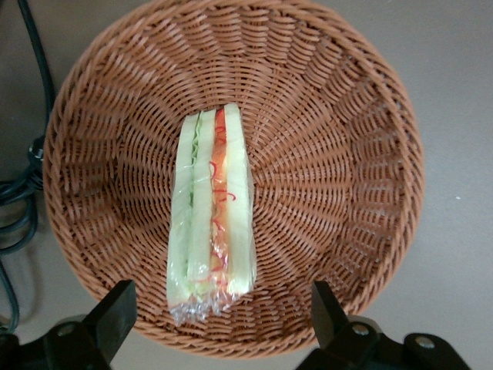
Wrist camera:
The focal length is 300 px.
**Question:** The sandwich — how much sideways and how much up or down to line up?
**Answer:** Left by 9 mm; up by 33 mm.

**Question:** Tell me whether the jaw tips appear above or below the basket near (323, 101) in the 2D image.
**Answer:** Below.

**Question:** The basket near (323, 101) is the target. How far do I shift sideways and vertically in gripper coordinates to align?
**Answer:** Right by 78 mm; up by 111 mm.

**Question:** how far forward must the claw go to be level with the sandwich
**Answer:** 21 mm.

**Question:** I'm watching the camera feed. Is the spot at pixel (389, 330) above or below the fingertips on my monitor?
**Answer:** Below.

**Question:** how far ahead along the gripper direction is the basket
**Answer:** 113 mm.

